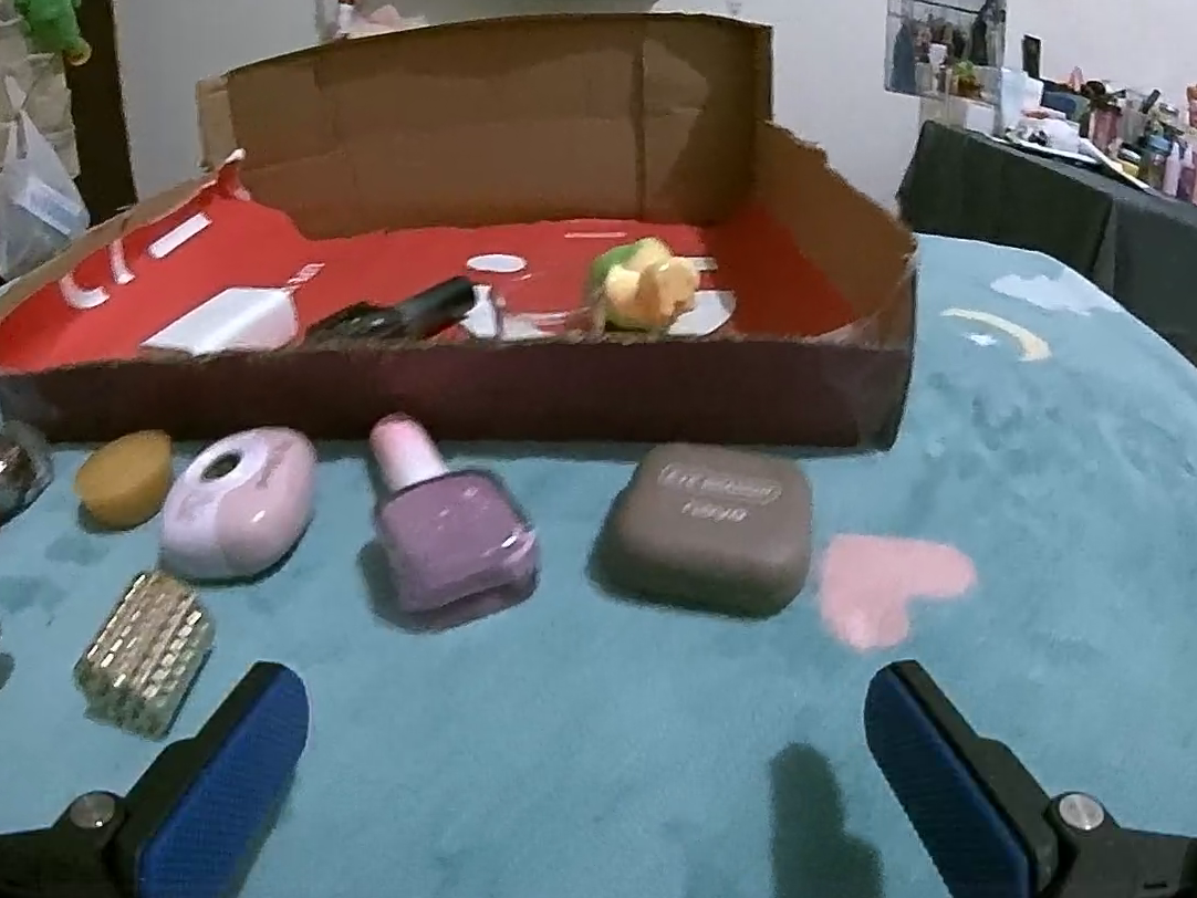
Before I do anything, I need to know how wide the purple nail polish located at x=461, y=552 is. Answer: Probably around 3.4 cm.
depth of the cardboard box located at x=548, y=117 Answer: Looks like 38.0 cm.
